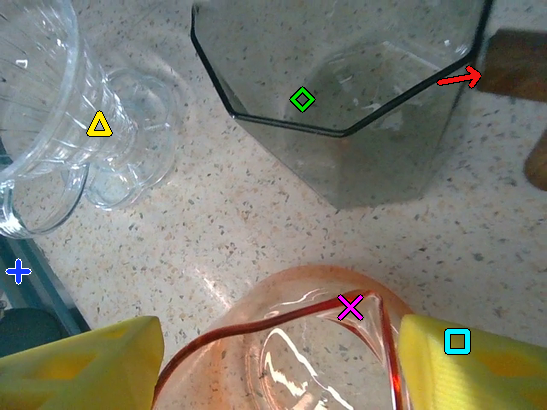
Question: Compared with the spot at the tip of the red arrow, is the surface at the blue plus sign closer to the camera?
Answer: no

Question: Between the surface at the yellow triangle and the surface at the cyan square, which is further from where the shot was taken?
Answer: the surface at the yellow triangle

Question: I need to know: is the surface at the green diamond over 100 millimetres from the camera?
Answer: yes

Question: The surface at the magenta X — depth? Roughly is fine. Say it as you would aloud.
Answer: one hundred sixty-two millimetres

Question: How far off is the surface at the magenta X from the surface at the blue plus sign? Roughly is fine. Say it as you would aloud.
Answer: two hundred fifty millimetres

